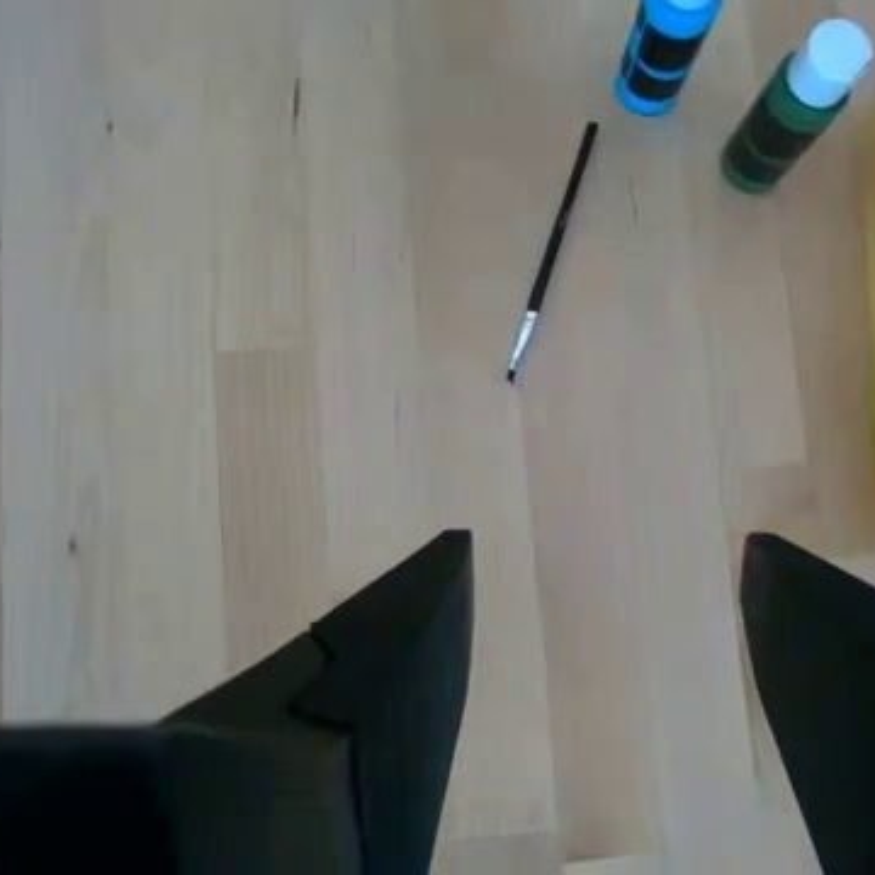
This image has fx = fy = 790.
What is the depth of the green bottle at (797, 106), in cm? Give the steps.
Real size ≈ 3.0 cm
Endpoints: (769, 84), (824, 128)
Size in the image = √((824 − 769)² + (128 − 84)²) = 70 px
Depth = focal length × real size / size in the image = 790 × 3.0 / 70 = 33.9 cm
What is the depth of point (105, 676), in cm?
34.4
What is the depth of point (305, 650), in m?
0.07
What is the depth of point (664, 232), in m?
0.40
